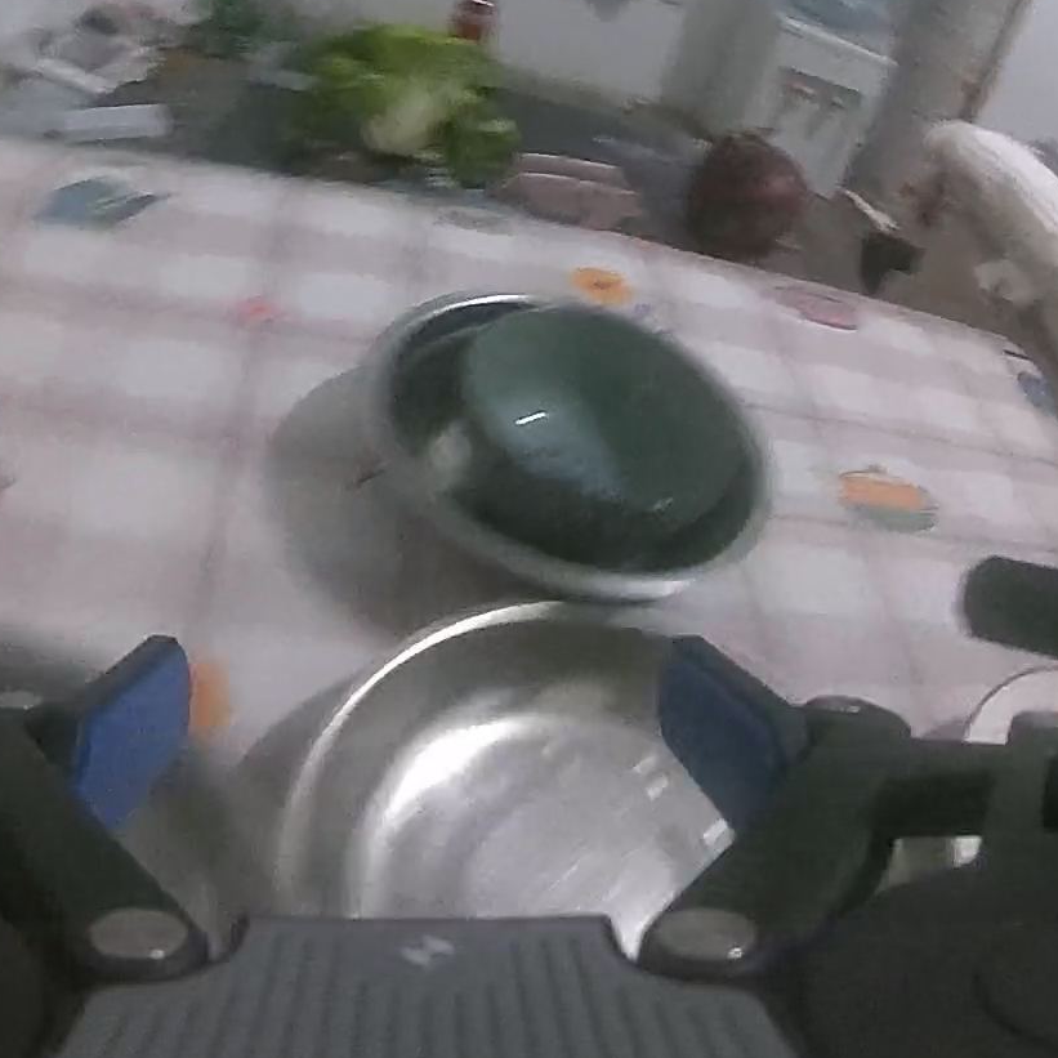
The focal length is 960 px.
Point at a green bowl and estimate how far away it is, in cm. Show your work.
Position in the image: (605, 442)
Opposite edges: (462, 373), (718, 501)
Size in the image = √((718 - 462)² + (501 - 373)²) = 286 px
Real size ≈ 10.9 cm
Distance from the camera = focal length · real size / size in the image = 960 · 10.9 / 286 = 36.6 cm
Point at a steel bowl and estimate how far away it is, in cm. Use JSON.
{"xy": [411, 373], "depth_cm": 39.1}
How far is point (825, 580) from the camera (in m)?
0.399
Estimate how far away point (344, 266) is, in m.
0.499
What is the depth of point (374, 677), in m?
0.283
